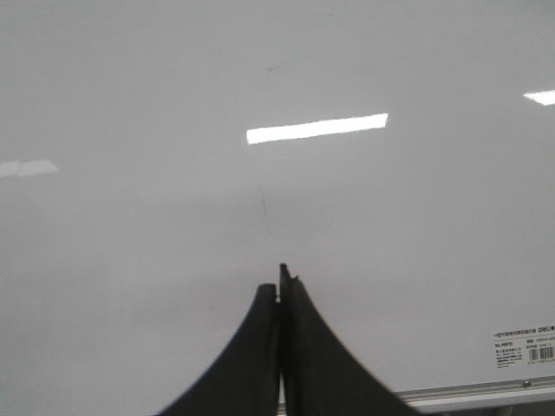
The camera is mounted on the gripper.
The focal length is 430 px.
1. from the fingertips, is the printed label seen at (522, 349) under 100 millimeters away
no
